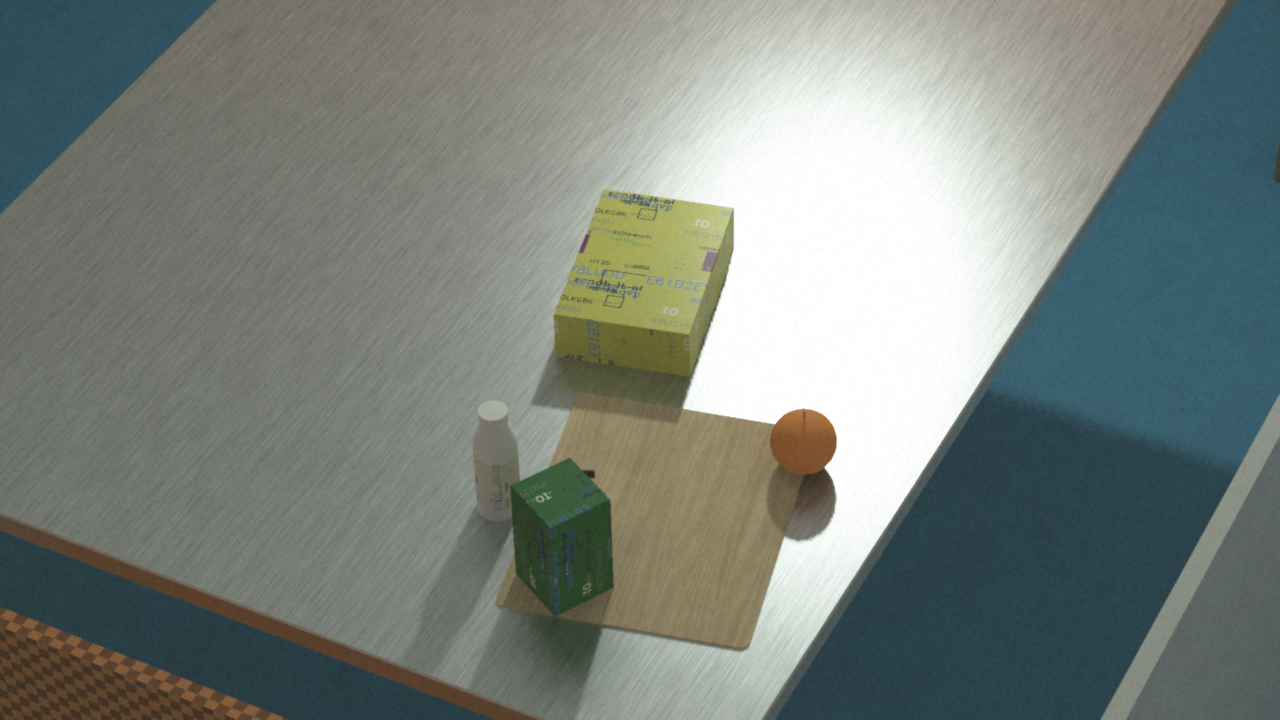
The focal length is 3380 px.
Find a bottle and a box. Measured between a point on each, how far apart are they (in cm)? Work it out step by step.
Bottle: pixel (495, 461), depth ≈ 339.7 cm
Box: pixel (645, 283), depth ≈ 363.1 cm
Offset across the image ≈ 23.8 cm
Depth offset = 363.1 - 339.7 = 23.4 cm
Total distance = sqrt(offset across the image^2 + depth offset^2) = sqrt(23.8^2 + 23.4^2) = 33.4 cm
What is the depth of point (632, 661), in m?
3.31
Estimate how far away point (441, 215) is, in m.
3.82
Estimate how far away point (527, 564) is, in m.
3.36
